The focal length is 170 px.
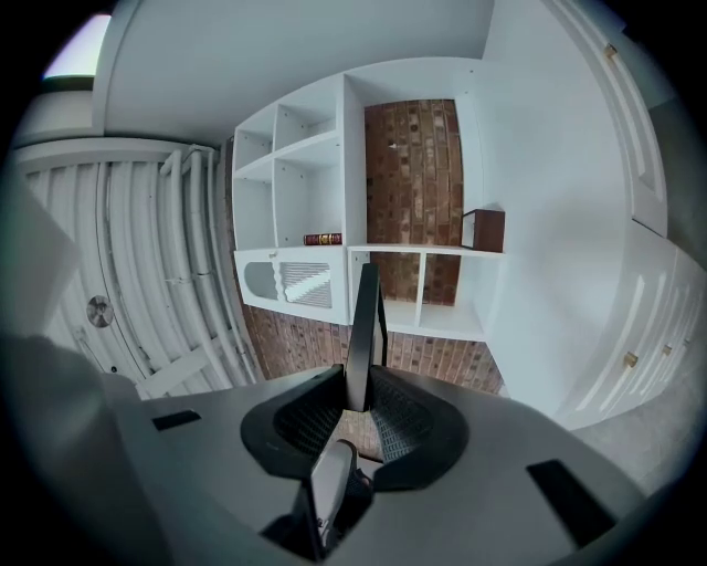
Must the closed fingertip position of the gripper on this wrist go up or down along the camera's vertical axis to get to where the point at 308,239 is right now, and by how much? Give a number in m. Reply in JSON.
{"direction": "up", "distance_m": 0.239}

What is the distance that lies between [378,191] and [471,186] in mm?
420

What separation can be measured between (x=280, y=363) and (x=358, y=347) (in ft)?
5.452

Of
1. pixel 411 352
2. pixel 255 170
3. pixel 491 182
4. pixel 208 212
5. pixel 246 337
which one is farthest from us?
pixel 246 337

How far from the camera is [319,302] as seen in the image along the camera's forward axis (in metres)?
0.659

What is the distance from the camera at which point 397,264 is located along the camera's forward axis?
824mm

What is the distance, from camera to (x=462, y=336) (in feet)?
1.647

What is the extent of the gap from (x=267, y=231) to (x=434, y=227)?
3.036 ft

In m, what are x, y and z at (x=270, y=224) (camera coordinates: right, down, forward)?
(-0.531, -0.352, 0.927)

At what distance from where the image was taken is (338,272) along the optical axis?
1.907ft

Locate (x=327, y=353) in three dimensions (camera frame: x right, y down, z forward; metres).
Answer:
(-0.212, 0.515, 1.149)

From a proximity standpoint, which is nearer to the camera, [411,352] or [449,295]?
[449,295]

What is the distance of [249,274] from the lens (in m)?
0.787

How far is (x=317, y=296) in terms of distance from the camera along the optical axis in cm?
65.5

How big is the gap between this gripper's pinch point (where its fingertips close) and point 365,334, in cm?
2.2

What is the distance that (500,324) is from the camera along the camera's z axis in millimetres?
392

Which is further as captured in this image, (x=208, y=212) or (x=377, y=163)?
(x=208, y=212)

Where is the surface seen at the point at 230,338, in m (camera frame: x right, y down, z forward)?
(-1.234, 0.552, 1.356)

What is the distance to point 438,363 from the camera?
895 millimetres

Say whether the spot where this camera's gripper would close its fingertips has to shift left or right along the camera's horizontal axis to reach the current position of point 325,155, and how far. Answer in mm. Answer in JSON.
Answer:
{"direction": "left", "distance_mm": 126}

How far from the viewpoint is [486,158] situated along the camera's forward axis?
45.3 cm

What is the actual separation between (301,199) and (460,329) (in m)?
0.898

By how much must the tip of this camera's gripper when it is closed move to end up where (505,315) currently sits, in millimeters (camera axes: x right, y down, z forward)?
(426, 41, 269)

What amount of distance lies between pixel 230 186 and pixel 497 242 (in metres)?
1.777

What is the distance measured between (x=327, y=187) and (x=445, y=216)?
58.9cm

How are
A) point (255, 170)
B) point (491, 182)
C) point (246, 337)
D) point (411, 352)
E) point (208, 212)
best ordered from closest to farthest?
point (491, 182), point (255, 170), point (411, 352), point (208, 212), point (246, 337)

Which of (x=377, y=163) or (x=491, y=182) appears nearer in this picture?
(x=491, y=182)
